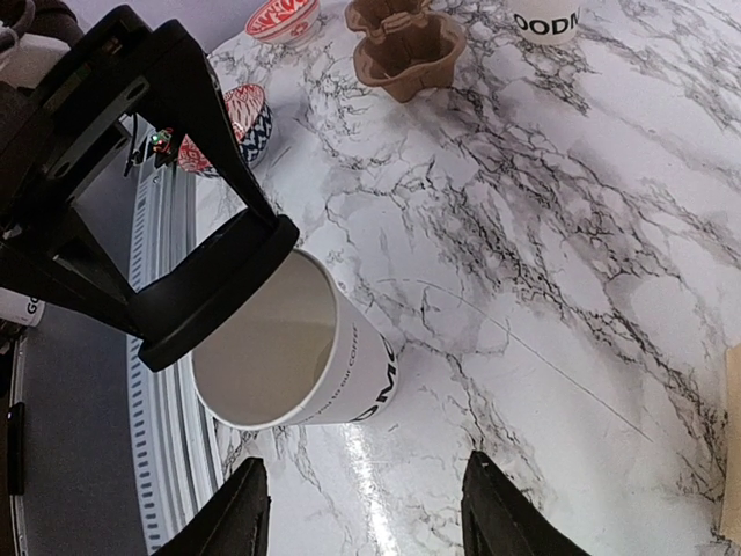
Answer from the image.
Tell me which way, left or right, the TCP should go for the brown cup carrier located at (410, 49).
Right
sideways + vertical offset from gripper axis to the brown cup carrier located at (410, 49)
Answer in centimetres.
Right: 5.1 cm, then up: 13.6 cm
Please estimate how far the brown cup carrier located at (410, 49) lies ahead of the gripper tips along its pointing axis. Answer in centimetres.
36.3 cm
